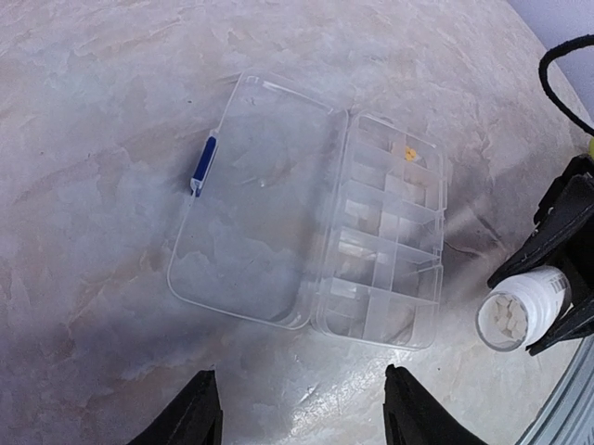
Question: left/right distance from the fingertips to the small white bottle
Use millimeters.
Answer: right 85 millimetres

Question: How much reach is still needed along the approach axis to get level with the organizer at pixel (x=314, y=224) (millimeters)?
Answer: around 91 millimetres

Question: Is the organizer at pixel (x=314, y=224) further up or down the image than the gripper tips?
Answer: up

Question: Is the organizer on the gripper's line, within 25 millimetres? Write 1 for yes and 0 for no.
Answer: 1

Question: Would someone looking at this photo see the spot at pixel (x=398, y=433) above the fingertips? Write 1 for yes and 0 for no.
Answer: 0

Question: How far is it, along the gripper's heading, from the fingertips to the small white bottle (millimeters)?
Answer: around 15 millimetres

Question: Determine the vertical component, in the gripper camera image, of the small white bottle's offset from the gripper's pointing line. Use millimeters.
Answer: up 12 millimetres

